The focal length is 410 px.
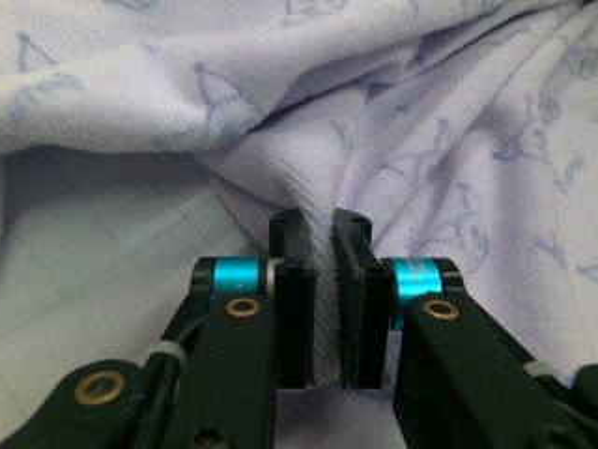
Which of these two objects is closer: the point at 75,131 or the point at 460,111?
the point at 75,131

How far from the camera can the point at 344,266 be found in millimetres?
87

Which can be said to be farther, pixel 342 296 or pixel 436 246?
pixel 436 246

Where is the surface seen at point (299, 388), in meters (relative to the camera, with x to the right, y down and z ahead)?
(0.000, 0.033, 0.082)

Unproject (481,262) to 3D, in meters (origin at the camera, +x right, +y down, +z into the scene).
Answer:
(0.054, 0.011, 0.123)

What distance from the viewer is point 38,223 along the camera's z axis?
0.365 feet

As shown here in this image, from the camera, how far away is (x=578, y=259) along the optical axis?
0.464ft

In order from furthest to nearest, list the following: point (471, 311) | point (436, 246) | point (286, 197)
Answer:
1. point (436, 246)
2. point (286, 197)
3. point (471, 311)

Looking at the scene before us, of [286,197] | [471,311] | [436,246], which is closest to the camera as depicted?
[471,311]

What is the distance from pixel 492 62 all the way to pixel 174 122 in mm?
139

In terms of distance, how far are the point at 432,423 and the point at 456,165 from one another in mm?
104

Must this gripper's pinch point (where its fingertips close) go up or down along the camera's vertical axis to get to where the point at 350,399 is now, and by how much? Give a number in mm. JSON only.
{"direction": "down", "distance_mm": 30}

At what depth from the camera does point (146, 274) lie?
111mm

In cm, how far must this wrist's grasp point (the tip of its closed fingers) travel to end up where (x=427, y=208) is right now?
4.5

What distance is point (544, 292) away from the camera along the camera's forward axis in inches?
4.49

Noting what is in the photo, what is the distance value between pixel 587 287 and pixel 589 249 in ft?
0.07

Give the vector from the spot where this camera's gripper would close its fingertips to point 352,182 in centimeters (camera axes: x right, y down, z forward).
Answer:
(1.3, -2.0, 1.3)

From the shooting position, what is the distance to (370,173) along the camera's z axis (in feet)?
0.43

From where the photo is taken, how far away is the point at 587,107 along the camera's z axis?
193mm

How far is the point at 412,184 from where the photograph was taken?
13.2 centimetres

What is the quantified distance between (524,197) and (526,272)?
31mm

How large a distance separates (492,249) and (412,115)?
5.8 centimetres

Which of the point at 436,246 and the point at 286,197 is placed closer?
the point at 286,197

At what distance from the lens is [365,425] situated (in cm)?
8.6

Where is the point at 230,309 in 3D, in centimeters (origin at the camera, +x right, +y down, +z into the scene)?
(-1.2, 1.5, 6.9)

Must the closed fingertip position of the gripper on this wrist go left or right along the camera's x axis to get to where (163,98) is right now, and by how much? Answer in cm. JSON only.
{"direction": "left", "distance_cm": 3.6}
